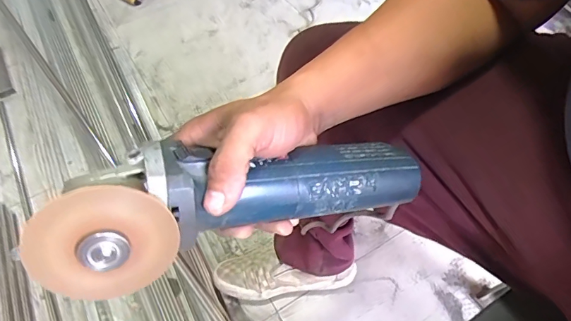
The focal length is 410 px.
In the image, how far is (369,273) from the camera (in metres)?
0.90

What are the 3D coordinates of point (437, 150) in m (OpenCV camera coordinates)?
(0.153, -0.010, 0.413)

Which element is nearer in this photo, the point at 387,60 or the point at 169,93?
the point at 387,60

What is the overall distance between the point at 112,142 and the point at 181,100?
0.799ft

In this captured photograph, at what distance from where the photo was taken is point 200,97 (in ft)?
4.26

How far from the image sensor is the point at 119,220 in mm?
254

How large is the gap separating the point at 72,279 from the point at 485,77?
0.40m

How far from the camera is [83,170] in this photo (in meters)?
1.15

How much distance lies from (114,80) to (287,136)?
119.7cm

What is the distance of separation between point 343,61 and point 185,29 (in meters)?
1.25

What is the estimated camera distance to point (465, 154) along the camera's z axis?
0.40 meters

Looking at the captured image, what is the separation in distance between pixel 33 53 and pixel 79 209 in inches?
53.92

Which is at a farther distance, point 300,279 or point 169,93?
point 169,93

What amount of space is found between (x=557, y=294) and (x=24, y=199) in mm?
1184

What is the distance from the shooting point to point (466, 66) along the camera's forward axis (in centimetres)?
39.6

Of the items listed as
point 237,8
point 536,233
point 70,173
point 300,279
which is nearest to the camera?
point 536,233

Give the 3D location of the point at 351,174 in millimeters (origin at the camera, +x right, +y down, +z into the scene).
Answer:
(53, 11, 335)

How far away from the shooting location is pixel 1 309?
922 millimetres

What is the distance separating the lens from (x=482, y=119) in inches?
15.87

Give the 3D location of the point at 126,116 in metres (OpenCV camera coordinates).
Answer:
(-0.460, -0.130, 1.204)

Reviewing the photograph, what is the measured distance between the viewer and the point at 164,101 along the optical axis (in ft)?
4.22

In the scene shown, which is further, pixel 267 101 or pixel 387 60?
pixel 387 60

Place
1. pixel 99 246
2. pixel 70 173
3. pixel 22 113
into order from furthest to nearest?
pixel 22 113, pixel 70 173, pixel 99 246
